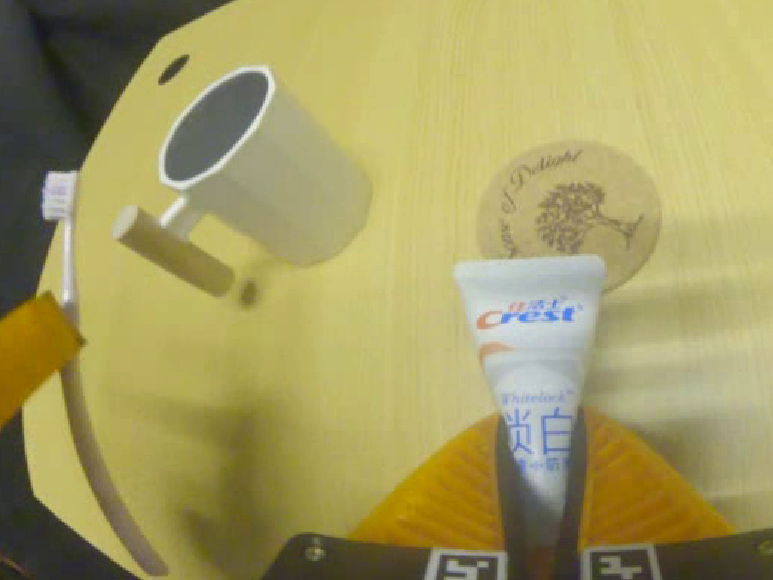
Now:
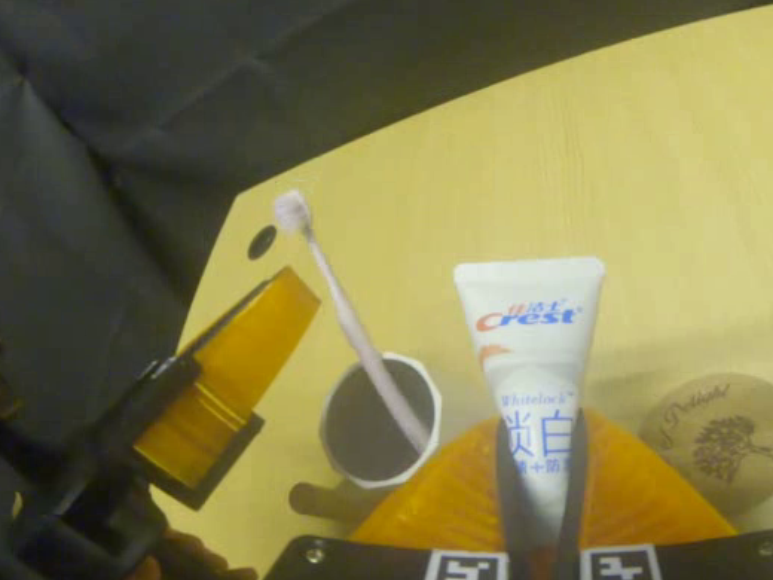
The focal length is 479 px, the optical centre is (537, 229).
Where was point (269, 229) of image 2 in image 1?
[183, 58]
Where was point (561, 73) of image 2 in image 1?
out of view
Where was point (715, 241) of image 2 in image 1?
[592, 47]
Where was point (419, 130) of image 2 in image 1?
out of view
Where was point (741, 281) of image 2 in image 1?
[610, 78]
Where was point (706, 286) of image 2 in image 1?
[574, 80]
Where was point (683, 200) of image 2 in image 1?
[568, 15]
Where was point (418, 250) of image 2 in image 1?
[311, 61]
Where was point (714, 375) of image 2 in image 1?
[567, 151]
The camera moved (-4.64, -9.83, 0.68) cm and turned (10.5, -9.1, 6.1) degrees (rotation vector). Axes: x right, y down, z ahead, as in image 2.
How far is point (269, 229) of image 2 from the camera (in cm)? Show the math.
Match in image 1: (183, 58)
Lens distortion: too large to triangulate
Depth by eye ≈ 52.8 cm
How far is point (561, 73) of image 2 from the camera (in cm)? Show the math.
Match in image 1: out of view, so can't triangulate
Depth by eye ≈ 50.3 cm
